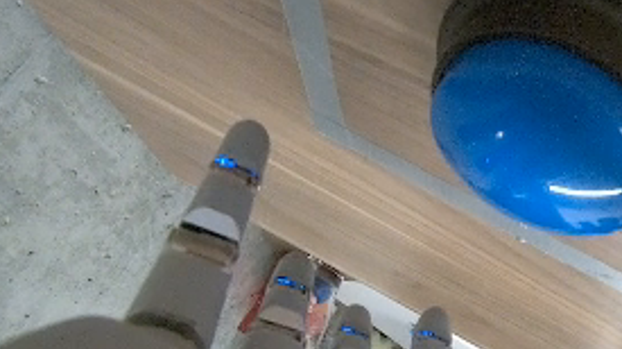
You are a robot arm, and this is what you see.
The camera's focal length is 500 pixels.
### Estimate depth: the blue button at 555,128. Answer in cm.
12.7 cm

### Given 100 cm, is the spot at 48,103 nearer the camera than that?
yes

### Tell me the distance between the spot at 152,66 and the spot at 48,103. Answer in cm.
12.5 cm

